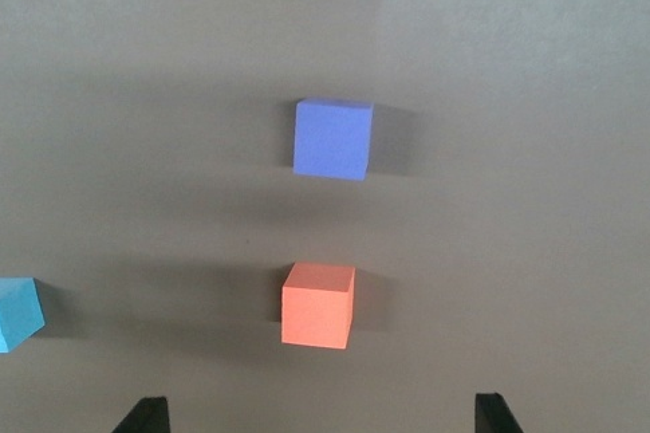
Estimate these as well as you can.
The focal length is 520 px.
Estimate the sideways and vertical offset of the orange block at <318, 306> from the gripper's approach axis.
Move the gripper 2.2 cm left and 6.1 cm down.
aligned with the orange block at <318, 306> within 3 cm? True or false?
False
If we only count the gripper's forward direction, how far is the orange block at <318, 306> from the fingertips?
Roughly 31.3 cm ahead of the tips.
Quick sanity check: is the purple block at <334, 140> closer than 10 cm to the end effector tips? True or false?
False
